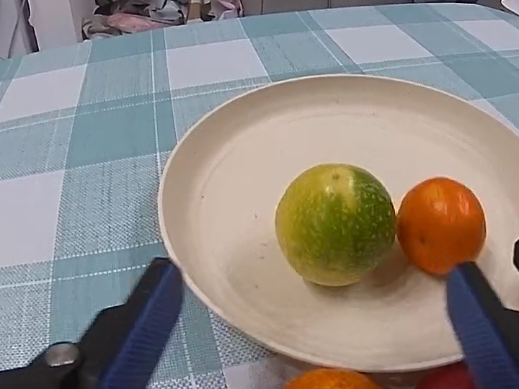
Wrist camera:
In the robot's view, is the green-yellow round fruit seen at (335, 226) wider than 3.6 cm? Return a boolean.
True

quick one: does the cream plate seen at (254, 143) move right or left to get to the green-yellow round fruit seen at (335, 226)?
right

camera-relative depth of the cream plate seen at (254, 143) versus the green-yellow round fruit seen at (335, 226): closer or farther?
farther

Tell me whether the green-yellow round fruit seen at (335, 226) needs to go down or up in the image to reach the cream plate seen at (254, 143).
up

